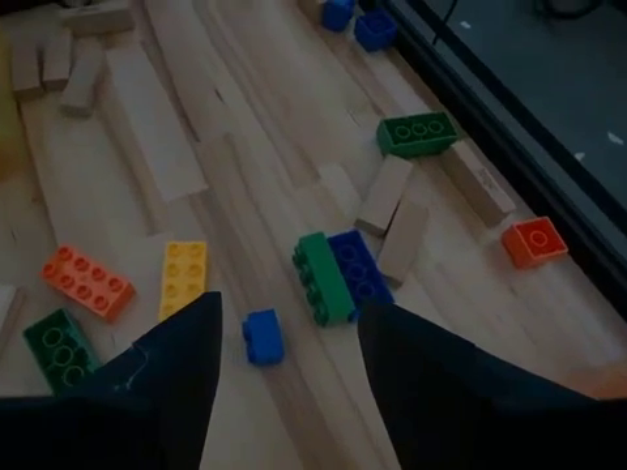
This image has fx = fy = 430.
**If you walked around to the far side and faced the camera, would the chunky blue plastic brick seen at (357, 265) be on your right or left relative to the small blue block seen at (260, 325)?**
left

**In the camera image, which side of the chunky blue plastic brick seen at (357, 265), left or right, is the one nearer the gripper?**
left

